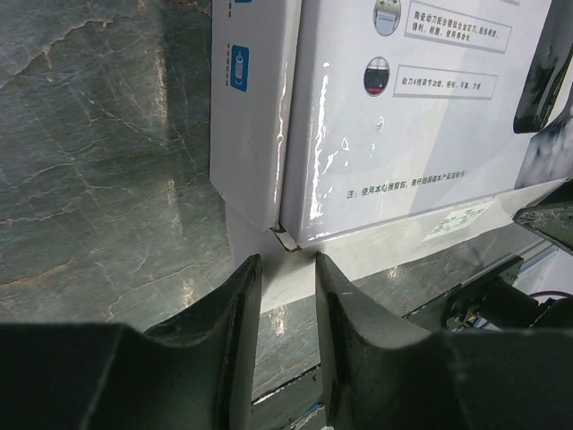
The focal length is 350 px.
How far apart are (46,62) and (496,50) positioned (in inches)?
7.40

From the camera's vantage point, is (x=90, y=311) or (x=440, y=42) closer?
(x=440, y=42)

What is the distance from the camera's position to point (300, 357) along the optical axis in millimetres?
315

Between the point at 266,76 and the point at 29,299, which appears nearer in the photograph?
the point at 266,76

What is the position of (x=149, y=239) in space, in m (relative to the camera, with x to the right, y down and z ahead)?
(-0.073, 0.012, 0.180)

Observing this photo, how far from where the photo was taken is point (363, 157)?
0.450 feet

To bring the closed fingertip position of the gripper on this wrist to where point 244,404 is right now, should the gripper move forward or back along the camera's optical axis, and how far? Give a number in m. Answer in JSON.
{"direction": "back", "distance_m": 0.054}

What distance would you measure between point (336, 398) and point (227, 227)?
0.139 meters

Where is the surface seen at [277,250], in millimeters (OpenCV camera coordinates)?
(-6, 14, 144)

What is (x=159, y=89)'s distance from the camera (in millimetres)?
151

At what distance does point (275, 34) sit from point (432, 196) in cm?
11.1

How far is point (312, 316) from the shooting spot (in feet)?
0.975

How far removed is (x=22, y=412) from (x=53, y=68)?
0.137 metres

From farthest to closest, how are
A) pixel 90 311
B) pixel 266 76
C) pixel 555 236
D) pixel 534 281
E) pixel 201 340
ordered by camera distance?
pixel 534 281 → pixel 555 236 → pixel 90 311 → pixel 266 76 → pixel 201 340

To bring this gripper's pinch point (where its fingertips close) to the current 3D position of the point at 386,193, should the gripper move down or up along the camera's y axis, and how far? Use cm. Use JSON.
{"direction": "up", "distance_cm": 2.9}

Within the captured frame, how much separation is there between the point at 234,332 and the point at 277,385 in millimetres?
266

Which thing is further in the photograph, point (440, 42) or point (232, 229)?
point (232, 229)

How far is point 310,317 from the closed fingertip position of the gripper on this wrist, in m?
0.162

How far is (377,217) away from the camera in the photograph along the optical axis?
0.514ft

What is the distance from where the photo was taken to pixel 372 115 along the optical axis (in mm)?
131

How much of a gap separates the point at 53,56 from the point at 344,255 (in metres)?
0.140

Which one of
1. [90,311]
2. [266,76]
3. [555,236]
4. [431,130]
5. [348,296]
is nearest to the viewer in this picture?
[348,296]

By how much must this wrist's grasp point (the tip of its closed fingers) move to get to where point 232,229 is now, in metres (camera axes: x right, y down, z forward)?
(-0.032, -0.011, 0.050)

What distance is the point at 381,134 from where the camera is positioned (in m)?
0.138

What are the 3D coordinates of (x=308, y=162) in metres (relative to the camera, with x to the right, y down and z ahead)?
(0.006, -0.019, 0.124)

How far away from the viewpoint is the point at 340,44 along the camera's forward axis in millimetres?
112

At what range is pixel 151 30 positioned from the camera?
0.140m
